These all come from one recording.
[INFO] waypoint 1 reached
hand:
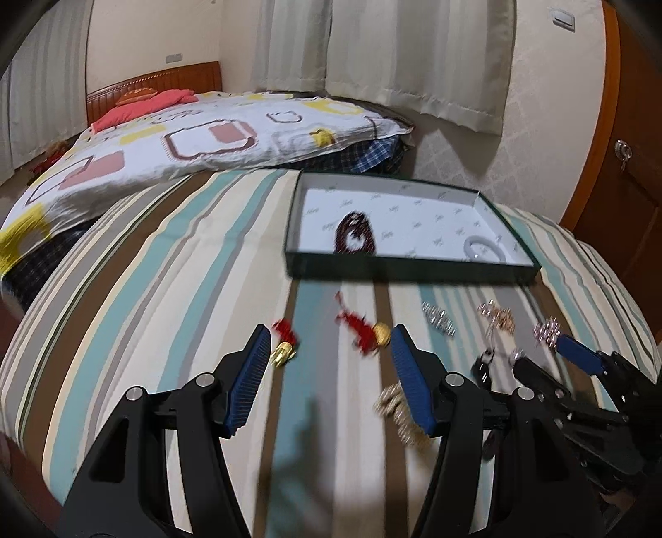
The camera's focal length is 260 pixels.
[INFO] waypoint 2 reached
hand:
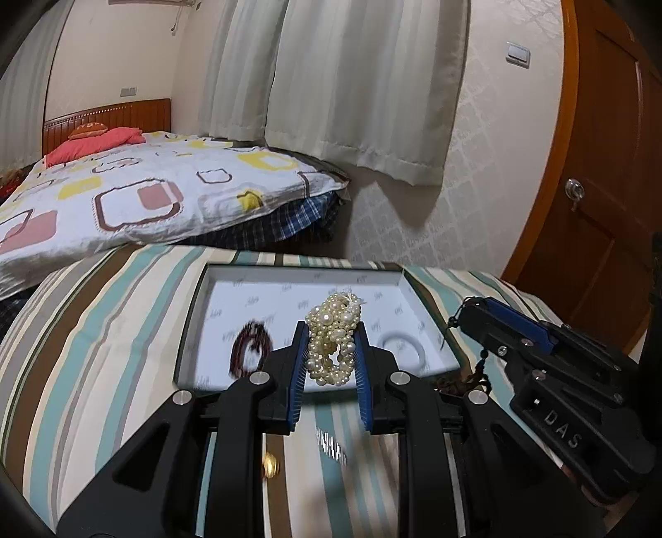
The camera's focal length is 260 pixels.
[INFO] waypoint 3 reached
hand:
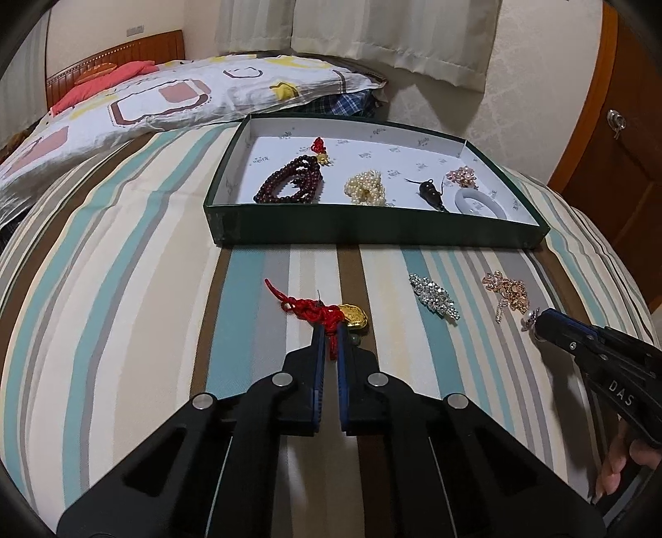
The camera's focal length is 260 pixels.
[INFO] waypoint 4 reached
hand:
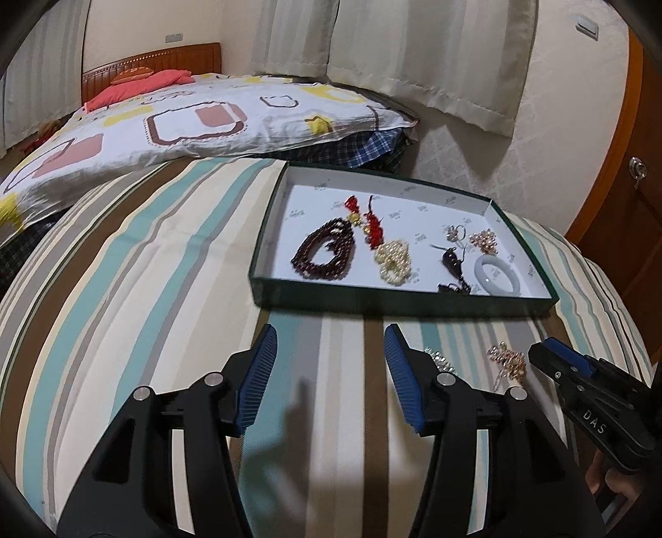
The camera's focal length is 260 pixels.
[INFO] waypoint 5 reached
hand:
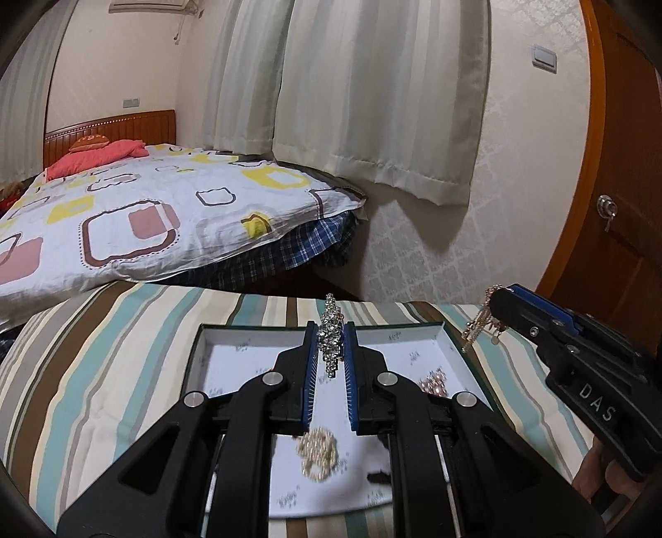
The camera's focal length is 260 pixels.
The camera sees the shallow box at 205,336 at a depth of 27.1 cm.
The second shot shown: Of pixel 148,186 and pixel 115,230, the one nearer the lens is pixel 115,230.
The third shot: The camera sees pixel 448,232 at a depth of 18.4 cm.
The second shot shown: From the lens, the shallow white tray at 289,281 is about 39.3 cm away.
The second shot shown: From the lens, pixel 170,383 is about 21.1 cm away.
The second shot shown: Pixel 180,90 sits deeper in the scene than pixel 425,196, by 77.8 cm.
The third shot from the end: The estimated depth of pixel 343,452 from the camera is 9.4 cm.
